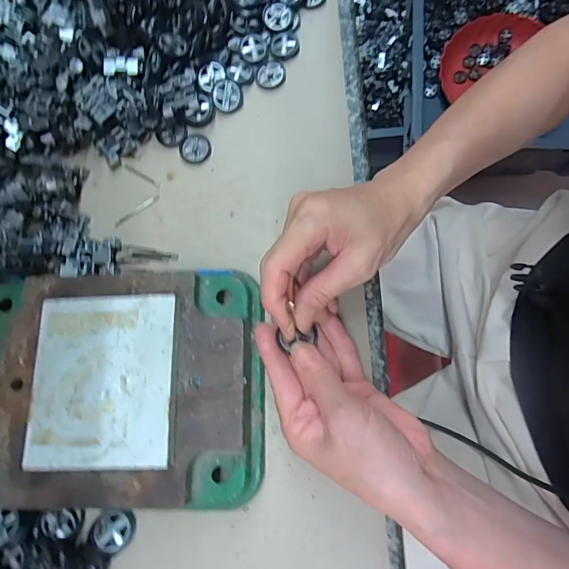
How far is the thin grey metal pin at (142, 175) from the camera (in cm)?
34.9
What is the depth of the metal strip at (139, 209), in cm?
34.1
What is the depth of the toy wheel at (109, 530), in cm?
27.2
